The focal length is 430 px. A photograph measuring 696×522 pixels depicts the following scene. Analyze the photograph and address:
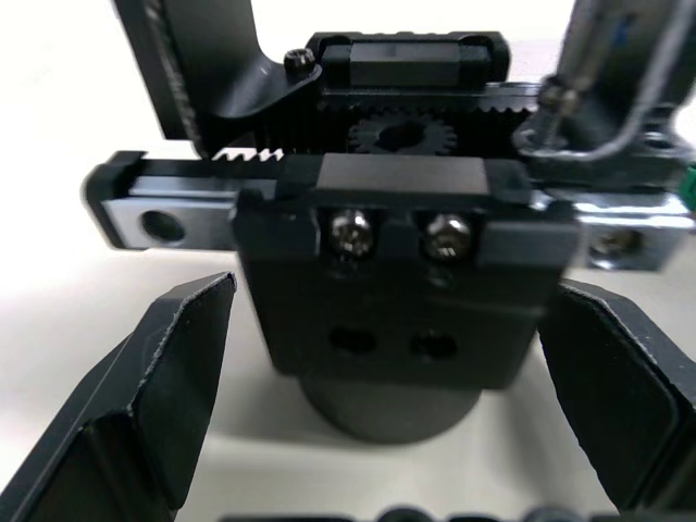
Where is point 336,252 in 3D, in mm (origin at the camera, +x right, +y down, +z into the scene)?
(-1, -1, 49)

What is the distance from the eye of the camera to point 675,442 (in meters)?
0.057

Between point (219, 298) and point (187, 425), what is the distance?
0.026 metres

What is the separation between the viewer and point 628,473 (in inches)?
2.53

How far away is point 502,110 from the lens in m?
0.069

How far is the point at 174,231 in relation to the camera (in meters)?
0.060

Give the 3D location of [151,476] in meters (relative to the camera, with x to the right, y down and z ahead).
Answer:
(-0.028, 0.031, 0.061)

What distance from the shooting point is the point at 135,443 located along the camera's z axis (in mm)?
57

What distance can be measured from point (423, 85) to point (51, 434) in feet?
0.248

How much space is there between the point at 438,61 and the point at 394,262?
0.042 metres

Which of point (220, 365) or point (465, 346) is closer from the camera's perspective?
point (465, 346)

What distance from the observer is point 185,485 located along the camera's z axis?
0.221 feet

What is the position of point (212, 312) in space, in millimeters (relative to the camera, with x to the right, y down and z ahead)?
(-26, 10, 83)

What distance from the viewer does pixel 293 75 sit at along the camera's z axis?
0.070m

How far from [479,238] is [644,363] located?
0.124ft

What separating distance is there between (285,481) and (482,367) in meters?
0.053

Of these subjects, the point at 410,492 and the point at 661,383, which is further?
the point at 410,492

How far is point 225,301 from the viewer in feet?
0.296

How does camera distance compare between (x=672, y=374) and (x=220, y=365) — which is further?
(x=220, y=365)

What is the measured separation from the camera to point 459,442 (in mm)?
91

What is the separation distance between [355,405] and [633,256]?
53 millimetres
